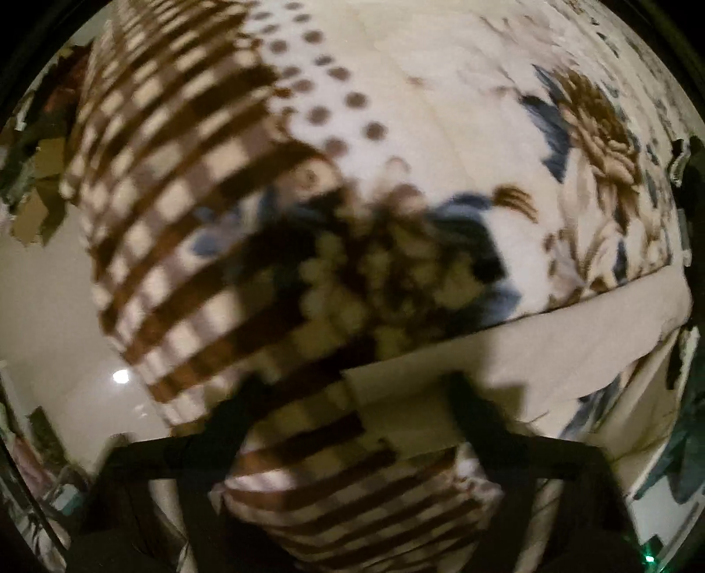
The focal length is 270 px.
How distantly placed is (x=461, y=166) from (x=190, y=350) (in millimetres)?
143

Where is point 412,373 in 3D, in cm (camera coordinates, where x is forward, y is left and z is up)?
(11.1, -2.4, -3.2)

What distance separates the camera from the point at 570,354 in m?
0.111

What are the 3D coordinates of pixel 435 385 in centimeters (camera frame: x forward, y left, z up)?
(11.3, -3.5, -3.9)

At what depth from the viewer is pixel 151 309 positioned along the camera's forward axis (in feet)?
0.337

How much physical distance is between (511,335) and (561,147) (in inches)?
4.01

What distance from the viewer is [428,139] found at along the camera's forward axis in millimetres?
92

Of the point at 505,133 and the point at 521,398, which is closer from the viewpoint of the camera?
the point at 505,133

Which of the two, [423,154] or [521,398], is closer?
[423,154]

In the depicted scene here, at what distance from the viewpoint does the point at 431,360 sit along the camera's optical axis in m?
0.110

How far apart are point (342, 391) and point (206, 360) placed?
0.064 meters

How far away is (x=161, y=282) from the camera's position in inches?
3.93

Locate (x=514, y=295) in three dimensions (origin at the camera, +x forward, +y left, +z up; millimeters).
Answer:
(108, -72, 1)

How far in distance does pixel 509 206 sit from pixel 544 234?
0.025 metres

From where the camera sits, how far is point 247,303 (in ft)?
0.344

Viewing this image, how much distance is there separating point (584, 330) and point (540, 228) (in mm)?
64

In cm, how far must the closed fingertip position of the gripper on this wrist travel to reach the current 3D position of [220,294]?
7.2

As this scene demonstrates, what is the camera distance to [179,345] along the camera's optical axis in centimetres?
10.7

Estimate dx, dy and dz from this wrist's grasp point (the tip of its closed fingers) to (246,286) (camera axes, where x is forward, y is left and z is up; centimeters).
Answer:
(-2.7, 4.4, 4.0)

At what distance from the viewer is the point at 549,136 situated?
0.089 meters

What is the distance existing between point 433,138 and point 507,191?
0.039 m

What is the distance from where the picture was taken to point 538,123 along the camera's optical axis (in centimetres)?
8.8

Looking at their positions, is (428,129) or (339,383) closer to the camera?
(428,129)

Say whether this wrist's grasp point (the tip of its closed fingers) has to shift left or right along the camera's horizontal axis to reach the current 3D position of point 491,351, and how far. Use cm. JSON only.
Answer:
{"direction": "right", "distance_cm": 6.1}
